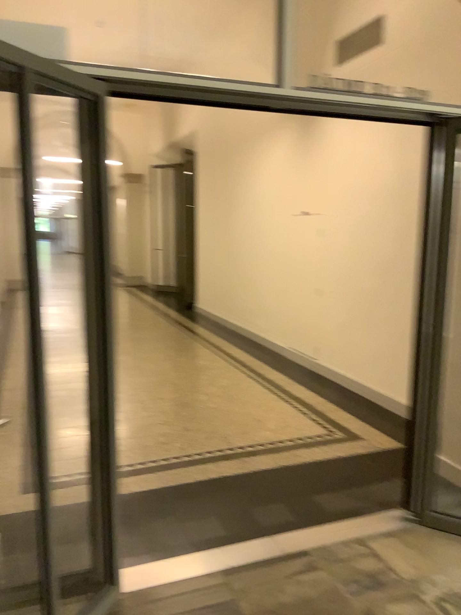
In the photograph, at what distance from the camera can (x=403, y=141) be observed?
4.32 metres

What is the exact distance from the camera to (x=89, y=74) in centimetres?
173

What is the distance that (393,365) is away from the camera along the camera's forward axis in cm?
454

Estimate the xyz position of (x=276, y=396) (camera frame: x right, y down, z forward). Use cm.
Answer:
(44, 91, 488)

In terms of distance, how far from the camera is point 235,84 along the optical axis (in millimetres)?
2215

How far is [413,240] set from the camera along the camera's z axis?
4.22 metres

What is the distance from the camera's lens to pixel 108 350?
214 centimetres

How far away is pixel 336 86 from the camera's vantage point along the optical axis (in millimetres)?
2393

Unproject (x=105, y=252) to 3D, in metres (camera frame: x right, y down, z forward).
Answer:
(-0.50, -0.20, 2.07)

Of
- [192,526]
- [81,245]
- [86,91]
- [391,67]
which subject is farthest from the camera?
[391,67]

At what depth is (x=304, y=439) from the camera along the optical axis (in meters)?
3.88

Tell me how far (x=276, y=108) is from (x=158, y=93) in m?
0.54

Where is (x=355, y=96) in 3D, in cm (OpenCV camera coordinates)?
(58, -95, 237)

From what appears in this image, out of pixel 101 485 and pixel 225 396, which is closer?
pixel 101 485

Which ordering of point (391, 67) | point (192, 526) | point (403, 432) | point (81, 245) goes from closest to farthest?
point (81, 245), point (192, 526), point (403, 432), point (391, 67)

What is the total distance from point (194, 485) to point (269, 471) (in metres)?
0.52

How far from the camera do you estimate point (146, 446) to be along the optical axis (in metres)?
3.71

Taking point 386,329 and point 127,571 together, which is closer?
point 127,571

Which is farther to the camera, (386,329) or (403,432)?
(386,329)

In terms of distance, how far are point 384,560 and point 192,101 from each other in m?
2.29

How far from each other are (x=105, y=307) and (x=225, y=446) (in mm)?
1983

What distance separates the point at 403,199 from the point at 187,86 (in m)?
2.79

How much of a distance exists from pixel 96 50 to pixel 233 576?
238 cm
